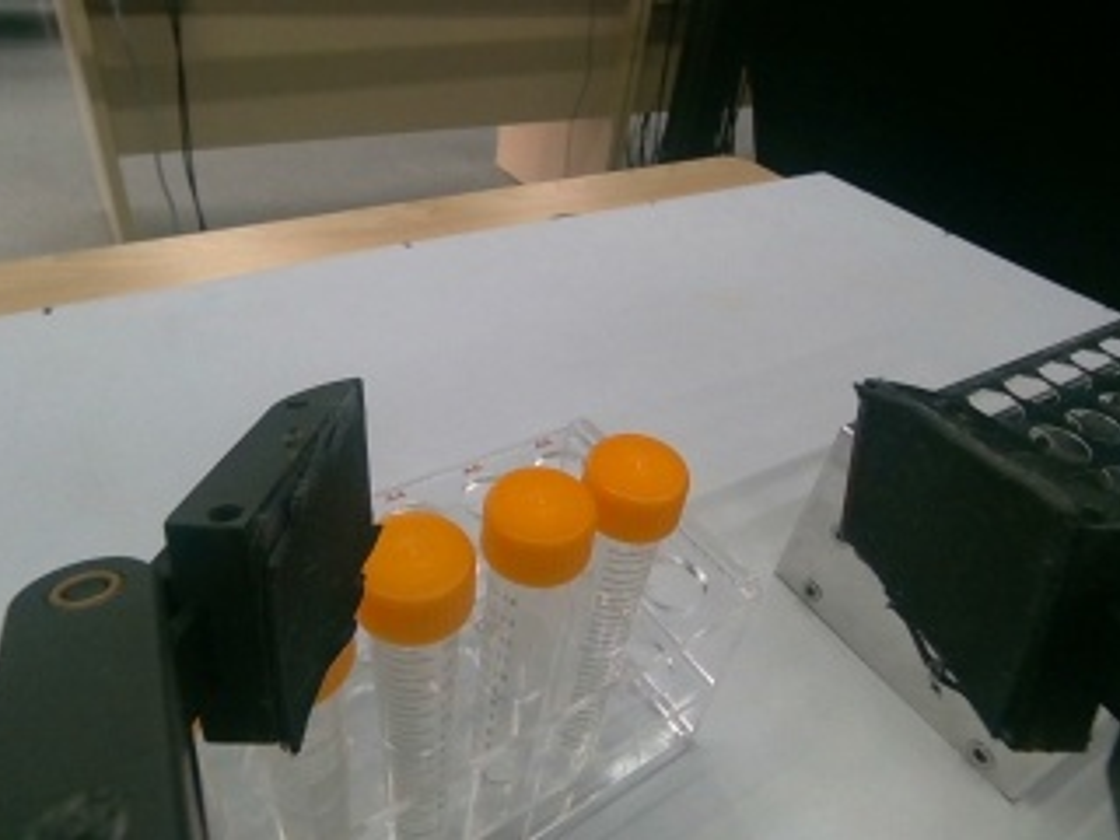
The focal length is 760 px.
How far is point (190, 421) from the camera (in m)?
0.324
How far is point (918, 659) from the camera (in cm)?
24.4
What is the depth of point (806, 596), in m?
0.278
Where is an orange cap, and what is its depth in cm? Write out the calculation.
Position in the image: (540, 505)
Edge pixels: (537, 470), (537, 586)
Size in pixels = 586 - 470 = 116 px
Actual size ≈ 2.1 cm
Depth = focal length · actual size / size in pixels = 760 · 2.1 / 116 = 13.8 cm
